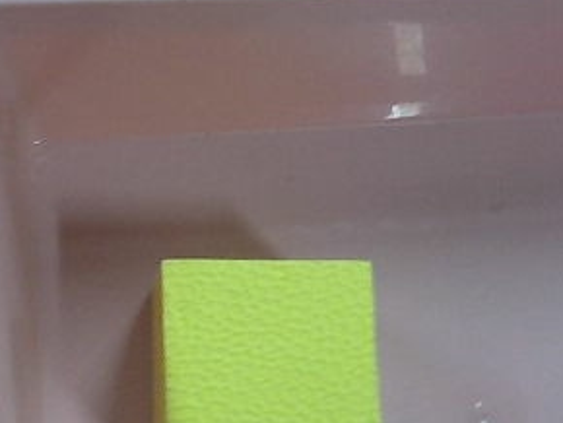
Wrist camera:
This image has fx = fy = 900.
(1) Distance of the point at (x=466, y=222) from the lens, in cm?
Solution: The distance from the camera to the point at (x=466, y=222) is 34.4 centimeters.
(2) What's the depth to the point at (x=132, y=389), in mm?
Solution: The range from the camera to the point at (x=132, y=389) is 306 millimeters.
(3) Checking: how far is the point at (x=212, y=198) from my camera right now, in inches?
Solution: The distance from the camera to the point at (x=212, y=198) is 12.9 inches.
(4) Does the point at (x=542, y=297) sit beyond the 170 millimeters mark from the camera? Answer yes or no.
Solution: yes
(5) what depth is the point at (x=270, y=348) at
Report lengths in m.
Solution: The distance from the camera to the point at (x=270, y=348) is 0.256 meters.
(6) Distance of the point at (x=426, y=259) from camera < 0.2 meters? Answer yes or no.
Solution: no
